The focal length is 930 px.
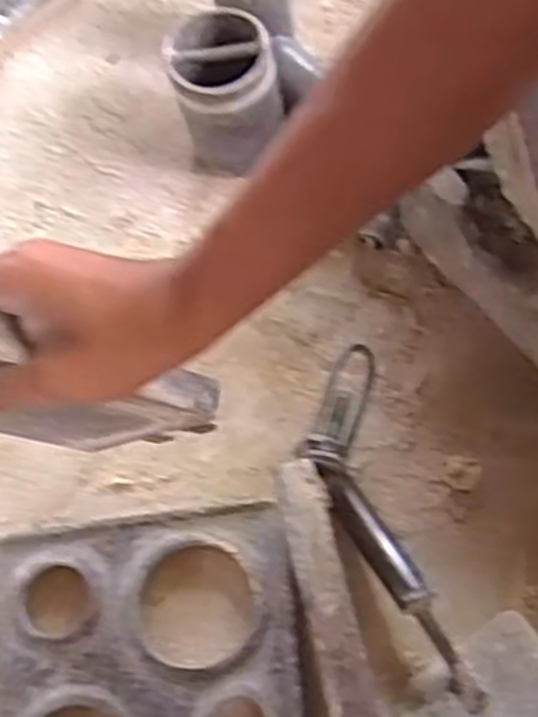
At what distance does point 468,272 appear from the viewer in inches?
24.80

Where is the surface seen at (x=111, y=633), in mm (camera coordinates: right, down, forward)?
(-99, 174, 600)

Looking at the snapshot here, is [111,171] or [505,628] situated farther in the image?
[111,171]

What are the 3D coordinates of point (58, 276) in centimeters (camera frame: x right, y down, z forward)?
(-9.2, -3.6, 41.1)

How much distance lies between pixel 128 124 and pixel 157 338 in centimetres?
39.2

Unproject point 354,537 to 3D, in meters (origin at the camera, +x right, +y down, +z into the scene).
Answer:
(0.055, 0.114, 0.593)

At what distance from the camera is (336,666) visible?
1.608 feet

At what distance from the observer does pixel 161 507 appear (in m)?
0.642

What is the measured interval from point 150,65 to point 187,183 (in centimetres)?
12.3

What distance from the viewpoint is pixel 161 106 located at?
75.8 centimetres

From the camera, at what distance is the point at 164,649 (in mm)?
613

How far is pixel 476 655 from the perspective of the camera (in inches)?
22.51

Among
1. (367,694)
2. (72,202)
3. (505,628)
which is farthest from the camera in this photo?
(72,202)

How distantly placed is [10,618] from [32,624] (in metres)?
0.015

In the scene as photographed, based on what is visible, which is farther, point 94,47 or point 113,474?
point 94,47

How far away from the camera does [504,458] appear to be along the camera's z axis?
2.055 feet

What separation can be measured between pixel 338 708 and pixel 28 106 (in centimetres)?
54.5

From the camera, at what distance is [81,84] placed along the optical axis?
2.574 feet

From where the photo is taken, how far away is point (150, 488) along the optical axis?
649mm

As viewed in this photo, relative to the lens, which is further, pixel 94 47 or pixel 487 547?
pixel 94 47

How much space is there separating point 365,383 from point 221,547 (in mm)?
152

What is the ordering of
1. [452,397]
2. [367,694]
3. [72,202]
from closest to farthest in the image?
[367,694] < [452,397] < [72,202]

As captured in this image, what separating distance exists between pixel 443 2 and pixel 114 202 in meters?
0.440
